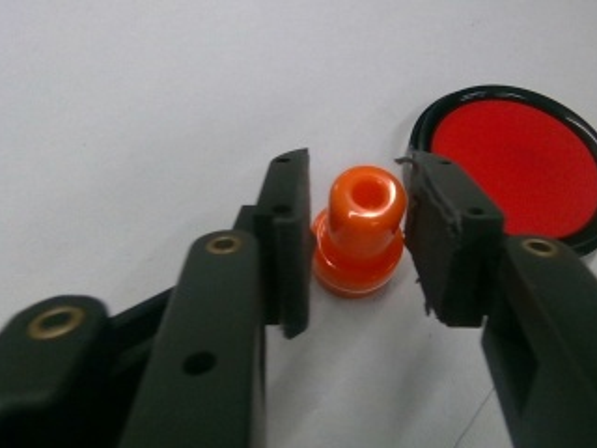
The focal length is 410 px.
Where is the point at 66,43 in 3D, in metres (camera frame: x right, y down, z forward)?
(-0.090, -0.070, 0.165)

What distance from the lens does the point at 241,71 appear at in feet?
0.521

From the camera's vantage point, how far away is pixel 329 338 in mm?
111

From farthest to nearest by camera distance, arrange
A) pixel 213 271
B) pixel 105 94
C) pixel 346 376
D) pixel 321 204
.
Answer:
1. pixel 105 94
2. pixel 321 204
3. pixel 346 376
4. pixel 213 271

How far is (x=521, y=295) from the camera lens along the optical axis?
0.193ft

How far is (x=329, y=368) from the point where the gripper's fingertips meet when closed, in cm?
4.3

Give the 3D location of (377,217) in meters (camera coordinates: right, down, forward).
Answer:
(0.017, -0.001, 0.088)

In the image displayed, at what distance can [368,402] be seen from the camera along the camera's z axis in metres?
0.103

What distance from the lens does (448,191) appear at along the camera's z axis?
8.0 centimetres

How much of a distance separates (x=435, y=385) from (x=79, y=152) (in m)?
0.133

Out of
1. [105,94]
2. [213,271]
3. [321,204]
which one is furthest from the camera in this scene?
[105,94]

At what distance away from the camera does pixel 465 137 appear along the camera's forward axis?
0.422 ft

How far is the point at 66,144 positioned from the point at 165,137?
0.032 m

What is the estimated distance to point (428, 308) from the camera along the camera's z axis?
11.4 centimetres

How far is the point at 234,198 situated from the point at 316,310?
4.5 cm

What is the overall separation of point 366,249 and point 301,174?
2.3 cm

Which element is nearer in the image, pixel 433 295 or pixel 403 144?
pixel 433 295

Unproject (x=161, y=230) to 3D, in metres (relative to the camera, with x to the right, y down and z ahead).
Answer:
(-0.041, 0.002, 0.127)

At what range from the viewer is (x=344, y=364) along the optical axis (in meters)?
0.107

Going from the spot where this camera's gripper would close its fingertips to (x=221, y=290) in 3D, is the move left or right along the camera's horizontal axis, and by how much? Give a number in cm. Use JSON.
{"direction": "left", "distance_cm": 2.5}

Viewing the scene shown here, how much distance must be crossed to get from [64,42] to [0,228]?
82 mm

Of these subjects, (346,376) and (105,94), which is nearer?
(346,376)

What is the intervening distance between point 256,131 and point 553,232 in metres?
0.101

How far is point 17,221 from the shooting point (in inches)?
5.05

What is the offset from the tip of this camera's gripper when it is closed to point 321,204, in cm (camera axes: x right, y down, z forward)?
(-0.6, -0.2, 2.4)

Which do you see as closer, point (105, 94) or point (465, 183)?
point (465, 183)

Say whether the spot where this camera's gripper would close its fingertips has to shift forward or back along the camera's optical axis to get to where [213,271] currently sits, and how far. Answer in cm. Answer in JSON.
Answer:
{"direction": "back", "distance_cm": 4.2}
